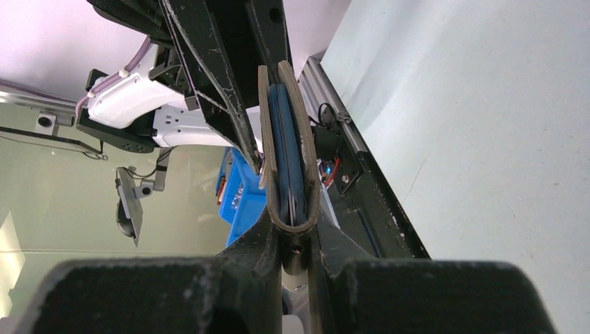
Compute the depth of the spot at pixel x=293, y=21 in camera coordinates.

70.6 centimeters

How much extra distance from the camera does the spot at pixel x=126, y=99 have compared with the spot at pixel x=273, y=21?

21.1 centimeters

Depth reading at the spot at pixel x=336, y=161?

57.6 centimeters

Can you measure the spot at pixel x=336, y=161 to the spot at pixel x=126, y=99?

36.0 centimeters

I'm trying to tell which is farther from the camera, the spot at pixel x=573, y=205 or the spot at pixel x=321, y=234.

the spot at pixel x=573, y=205

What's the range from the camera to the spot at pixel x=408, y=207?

41.6 centimeters

